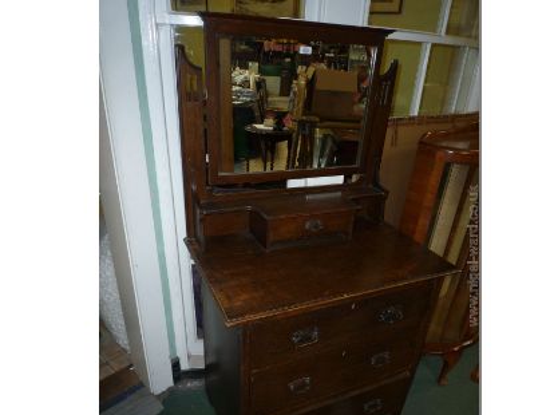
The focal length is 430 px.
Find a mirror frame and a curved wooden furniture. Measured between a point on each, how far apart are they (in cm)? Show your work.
Mirror frame: pixel (281, 31), depth ~ 146.6 cm
Curved wooden furniture: pixel (448, 233), depth ~ 207.3 cm
Offset in the image plane ~ 103.6 cm
Depth offset = 207.3 - 146.6 = 60.7 cm
Straight-line distance = sqrt(offset in the image plane**2 + depth offset**2) = sqrt(103.6**2 + 60.7**2) = 120.1 cm
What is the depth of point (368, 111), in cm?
173.7
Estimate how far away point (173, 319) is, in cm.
208.3
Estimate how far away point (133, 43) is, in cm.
148.5
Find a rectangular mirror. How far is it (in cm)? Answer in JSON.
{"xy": [287, 98], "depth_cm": 159.7}
